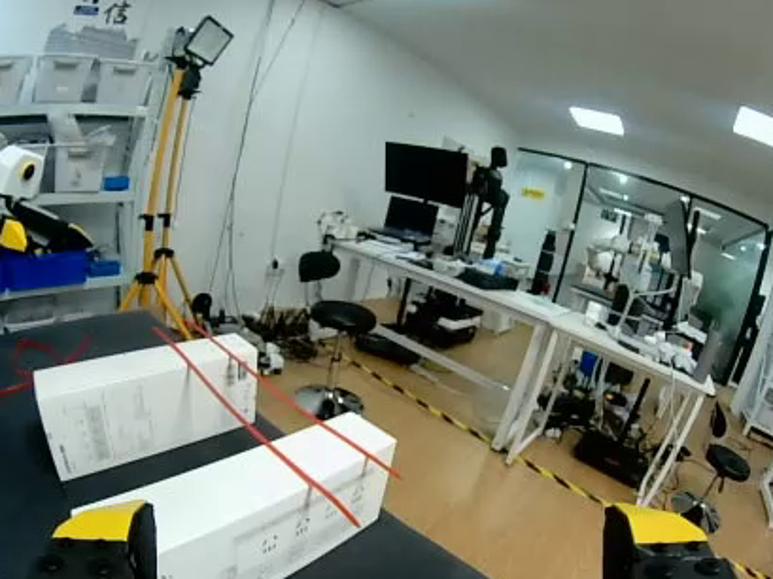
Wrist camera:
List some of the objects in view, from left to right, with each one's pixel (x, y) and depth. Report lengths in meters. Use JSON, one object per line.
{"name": "white cardboard box", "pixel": [101, 413], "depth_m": 0.337}
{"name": "white storage bin", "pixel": [120, 82], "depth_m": 1.273}
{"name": "black stool", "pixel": [346, 318], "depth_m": 1.840}
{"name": "black monitor", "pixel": [435, 175], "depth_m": 2.316}
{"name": "white desk", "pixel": [532, 311], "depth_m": 1.685}
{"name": "white desk", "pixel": [571, 330], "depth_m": 1.534}

